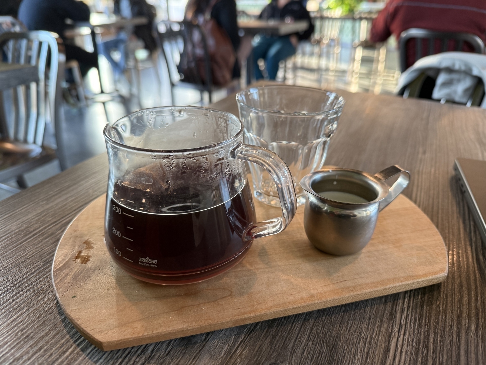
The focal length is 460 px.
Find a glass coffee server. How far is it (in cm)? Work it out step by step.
Location: (185, 194)
Opposite edges: (107, 246), (255, 146)
Size in the image = √((255 − 107)² + (246 − 146)²) = 179 px
Actual size ≈ 12.1 cm
Depth = focal length × actual size / size in the image = 460 × 12.1 / 179 = 31.1 cm
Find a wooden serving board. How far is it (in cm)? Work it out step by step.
Location: (244, 285)
Opposite edges: (58, 297), (445, 253)
Size in the image = √((445 − 58)² + (297 − 253)²) = 389 px
Actual size ≈ 27.2 cm
Depth = focal length × actual size / size in the image = 460 × 27.2 / 389 = 32.2 cm
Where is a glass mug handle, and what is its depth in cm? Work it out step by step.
Location: (281, 188)
Opposite edges: (261, 147), (280, 231)
Size in the image = √((280 − 261)² + (231 − 147)²) = 86 px
Actual size ≈ 5.7 cm
Depth = focal length × actual size / size in the image = 460 × 5.7 / 86 = 30.5 cm
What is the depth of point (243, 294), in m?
0.315
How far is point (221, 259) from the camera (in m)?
0.315
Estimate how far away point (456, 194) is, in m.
0.430
